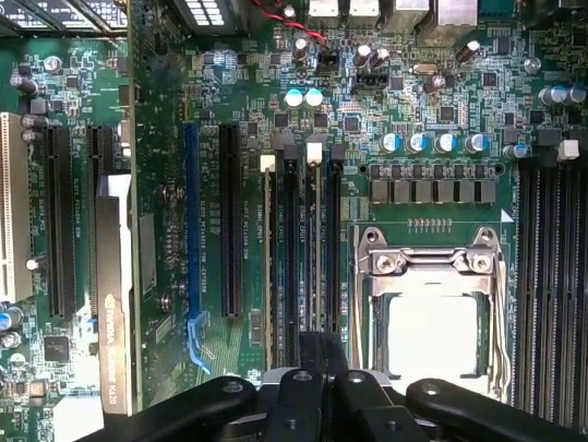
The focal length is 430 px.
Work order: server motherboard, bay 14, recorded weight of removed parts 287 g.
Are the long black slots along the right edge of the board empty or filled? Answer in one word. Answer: Empty
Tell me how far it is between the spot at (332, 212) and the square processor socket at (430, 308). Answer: 66 mm
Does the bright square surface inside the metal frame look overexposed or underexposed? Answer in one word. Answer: Overexposed
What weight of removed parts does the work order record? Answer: 287 g
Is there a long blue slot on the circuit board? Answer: Yes, there is.
